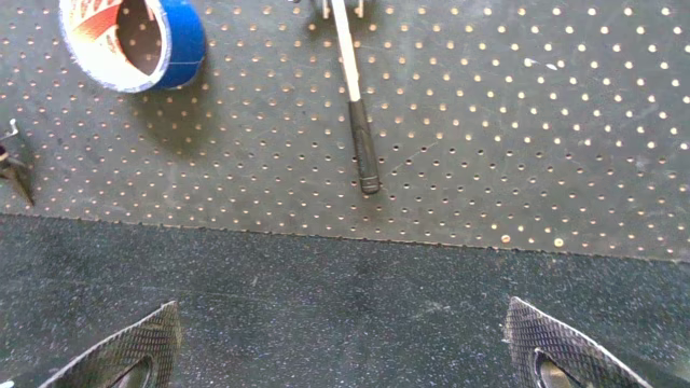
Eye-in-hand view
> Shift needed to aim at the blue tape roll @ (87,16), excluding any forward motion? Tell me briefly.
Translate 21.3 centimeters left and 6.8 centimeters up.
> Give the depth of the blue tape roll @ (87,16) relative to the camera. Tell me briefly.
28.6 centimeters or so.
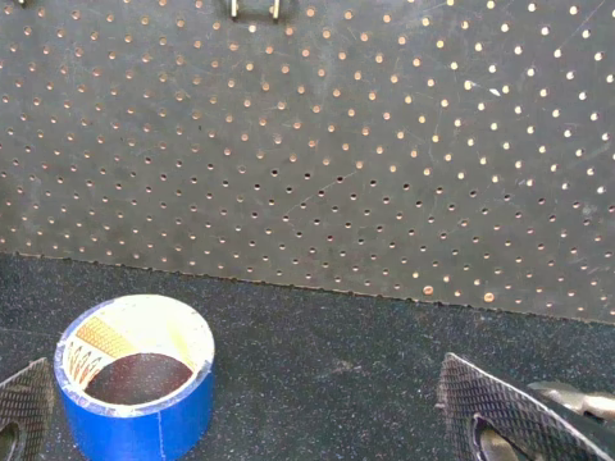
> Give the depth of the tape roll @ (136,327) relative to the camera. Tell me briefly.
28.3 centimeters or so.
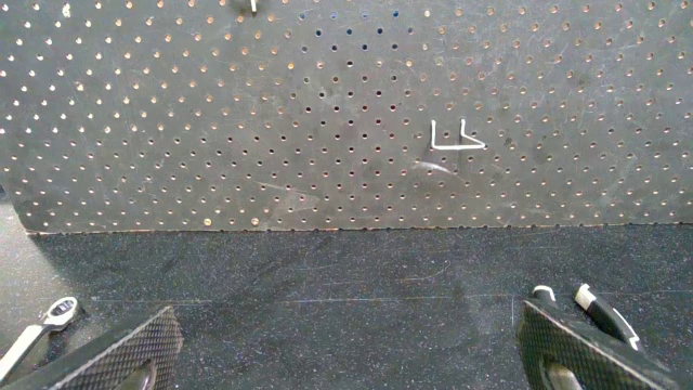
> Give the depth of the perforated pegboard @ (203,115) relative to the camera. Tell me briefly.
32.6 centimeters or so.
